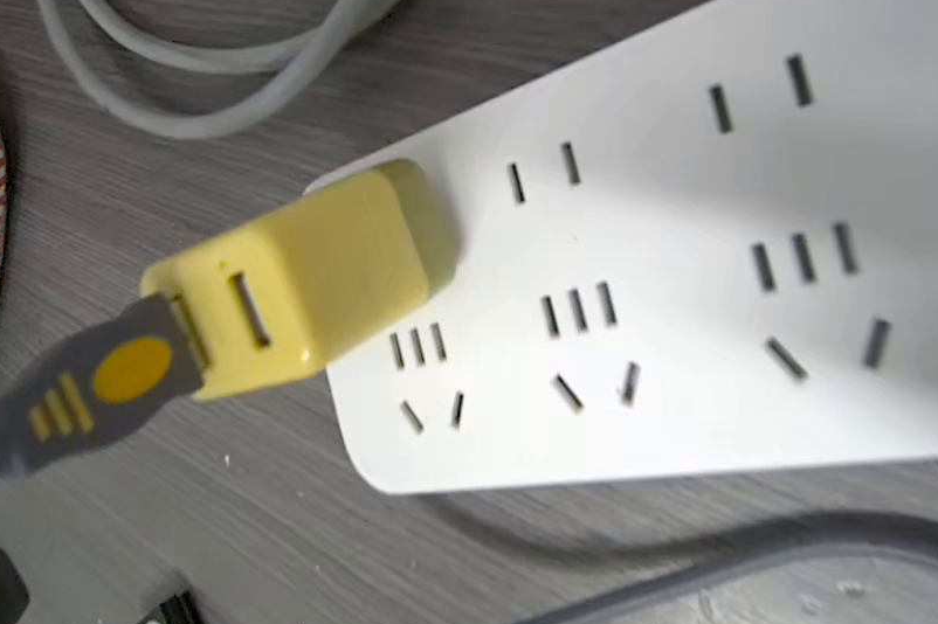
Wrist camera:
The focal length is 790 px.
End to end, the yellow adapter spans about 5.3 cm.
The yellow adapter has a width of 2.6 cm.
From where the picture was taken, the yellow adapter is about 12.8 cm away.
